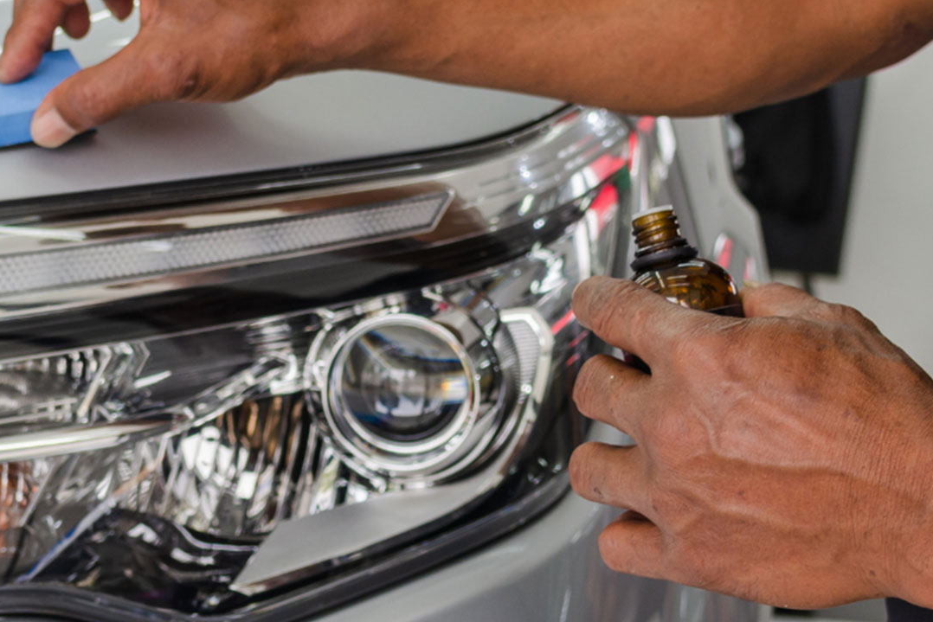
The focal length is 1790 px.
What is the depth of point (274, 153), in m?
0.851
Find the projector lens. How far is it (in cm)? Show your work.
Pixel: (402, 380)
Edges: (336, 369), (472, 391)
Span in pixels = √((472 - 336)² + (391 - 369)²) = 138 px
Physical span ≈ 6.5 cm
Distance from the camera = focal length × physical span / span in pixels = 1790 × 6.5 / 138 = 84.3 cm
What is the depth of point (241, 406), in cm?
82.0
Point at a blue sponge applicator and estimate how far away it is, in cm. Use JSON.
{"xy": [15, 96], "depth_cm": 82.0}
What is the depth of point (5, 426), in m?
0.782
